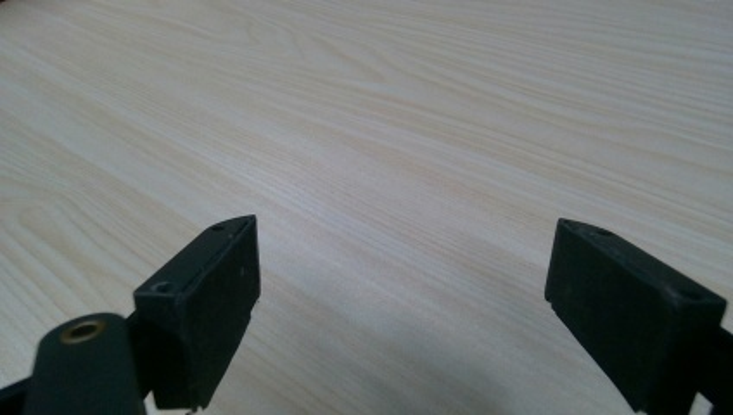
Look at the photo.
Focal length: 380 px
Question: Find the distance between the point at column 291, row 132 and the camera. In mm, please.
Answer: 197 mm

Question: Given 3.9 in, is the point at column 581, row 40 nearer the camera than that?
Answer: No

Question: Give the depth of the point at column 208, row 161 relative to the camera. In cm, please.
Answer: 18.6 cm

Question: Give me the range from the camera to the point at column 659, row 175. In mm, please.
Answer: 171 mm

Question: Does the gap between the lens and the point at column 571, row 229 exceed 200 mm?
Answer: No

